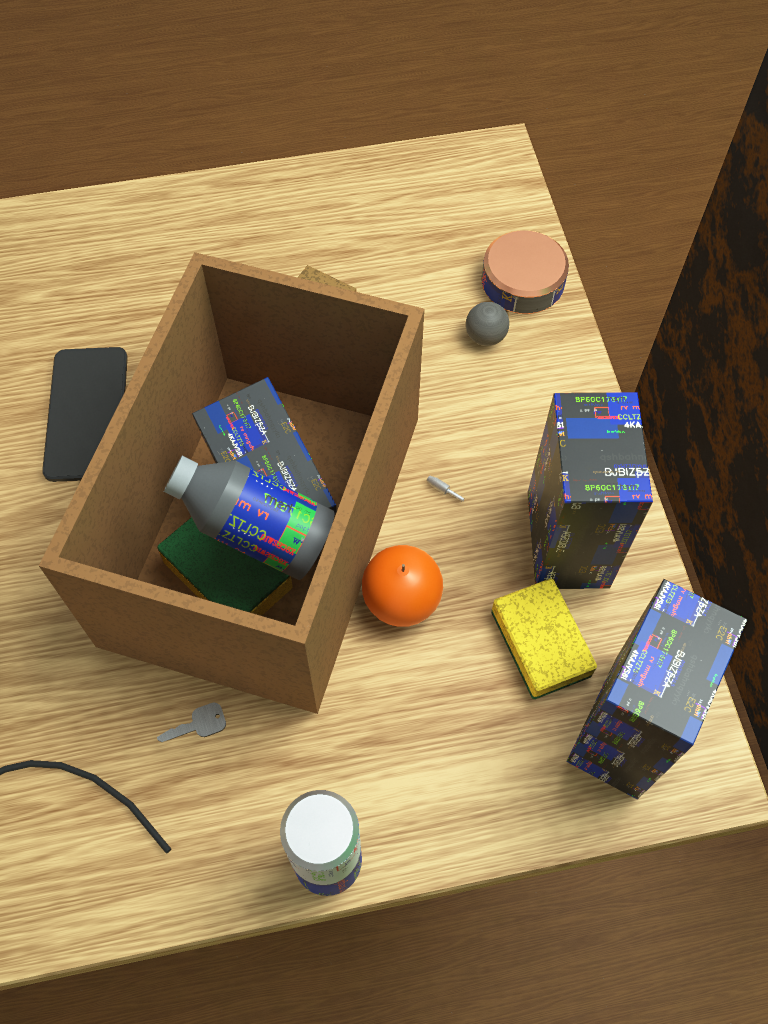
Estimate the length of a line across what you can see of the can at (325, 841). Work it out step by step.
Actual size ≈ 5.0 cm
Opposite edges: (289, 858), (358, 826)
Size in pixels = √((358 - 289)² + (858 - 826)²) = 76 px
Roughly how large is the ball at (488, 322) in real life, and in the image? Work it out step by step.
Actual size ≈ 4.1 cm
Opposite edges: (488, 302), (488, 345)
Size in pixels = 345 - 302 = 43 px
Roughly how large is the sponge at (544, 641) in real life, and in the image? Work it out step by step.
Actual size ≈ 8.8 cm
Opposite edges: (521, 590), (566, 686)
Size in pixels = √((566 - 521)² + (686 - 590)²) = 106 px
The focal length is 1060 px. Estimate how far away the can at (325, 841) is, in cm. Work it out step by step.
Depth = focal length × actual size / size in pixels = 1060 × 5.0 / 76 = 69.7 cm
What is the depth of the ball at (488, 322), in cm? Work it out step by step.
Depth = focal length × actual size / size in pixels = 1060 × 4.1 / 43 = 101.1 cm
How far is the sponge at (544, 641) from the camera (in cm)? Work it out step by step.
Depth = focal length × actual size / size in pixels = 1060 × 8.8 / 106 = 88.0 cm
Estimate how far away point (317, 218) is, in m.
1.12
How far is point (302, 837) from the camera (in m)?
0.70
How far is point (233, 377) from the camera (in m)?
1.02
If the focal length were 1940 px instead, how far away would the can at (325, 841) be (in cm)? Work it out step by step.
Depth = focal length × actual size / size in pixels = 1940 × 5.0 / 76 = 127.6 cm
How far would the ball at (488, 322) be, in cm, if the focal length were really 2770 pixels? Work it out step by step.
Depth = focal length × actual size / size in pixels = 2770 × 4.1 / 43 = 264.1 cm
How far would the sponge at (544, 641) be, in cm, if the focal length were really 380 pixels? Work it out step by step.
Depth = focal length × actual size / size in pixels = 380 × 8.8 / 106 = 31.5 cm
